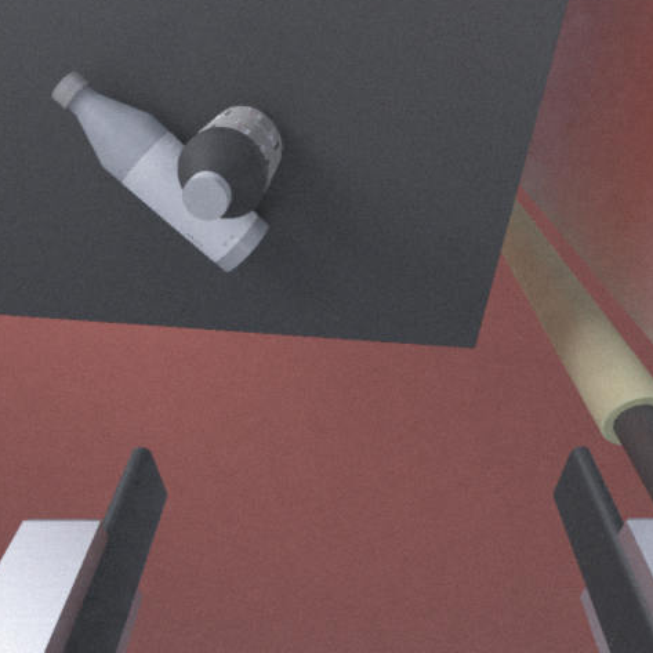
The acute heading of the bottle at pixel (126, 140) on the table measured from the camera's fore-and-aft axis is 49 degrees.
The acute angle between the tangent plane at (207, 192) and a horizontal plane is 0 degrees.
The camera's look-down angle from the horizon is 56 degrees.
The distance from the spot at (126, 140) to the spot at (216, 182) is 14 cm.
